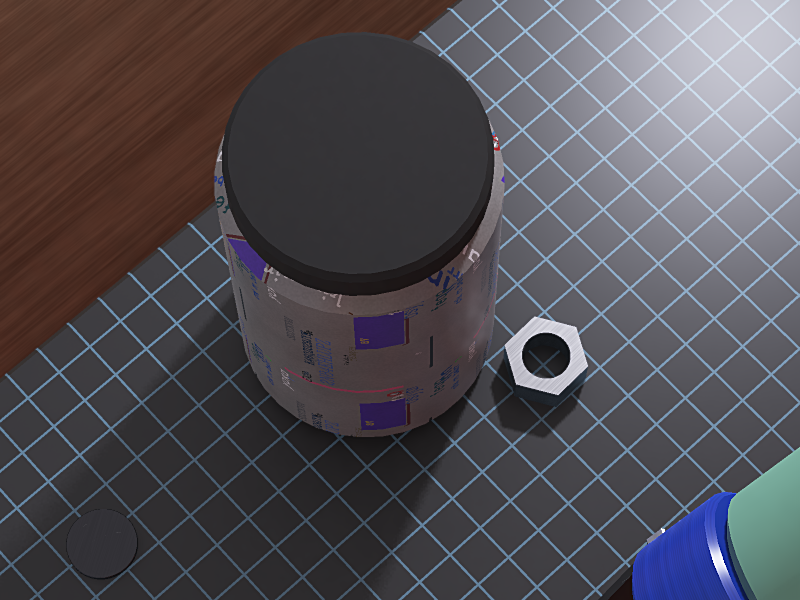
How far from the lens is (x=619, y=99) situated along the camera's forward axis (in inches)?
36.67

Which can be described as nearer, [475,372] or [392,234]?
[392,234]

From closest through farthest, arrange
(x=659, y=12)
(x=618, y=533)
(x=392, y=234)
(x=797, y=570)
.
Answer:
(x=797, y=570) < (x=392, y=234) < (x=618, y=533) < (x=659, y=12)

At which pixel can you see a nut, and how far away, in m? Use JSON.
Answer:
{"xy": [545, 337], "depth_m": 0.891}

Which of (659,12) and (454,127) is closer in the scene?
(454,127)

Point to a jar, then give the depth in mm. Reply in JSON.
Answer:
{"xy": [362, 231], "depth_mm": 754}

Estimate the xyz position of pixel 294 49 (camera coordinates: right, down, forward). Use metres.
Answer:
(-0.032, -0.076, 0.776)

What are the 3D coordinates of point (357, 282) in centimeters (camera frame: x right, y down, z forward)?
(-1.2, -0.5, 75.1)

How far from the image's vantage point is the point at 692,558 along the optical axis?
604 mm

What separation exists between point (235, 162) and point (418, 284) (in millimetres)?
65

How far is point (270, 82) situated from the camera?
771 mm

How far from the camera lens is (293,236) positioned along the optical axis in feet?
2.47

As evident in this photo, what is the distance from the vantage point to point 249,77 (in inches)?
58.98

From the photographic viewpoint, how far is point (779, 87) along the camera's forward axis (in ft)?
3.06

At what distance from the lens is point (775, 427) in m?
0.89

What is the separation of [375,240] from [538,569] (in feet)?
0.56

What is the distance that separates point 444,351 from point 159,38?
1.919 ft

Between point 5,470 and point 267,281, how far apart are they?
6.42 inches

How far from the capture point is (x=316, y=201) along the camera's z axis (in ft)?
2.49
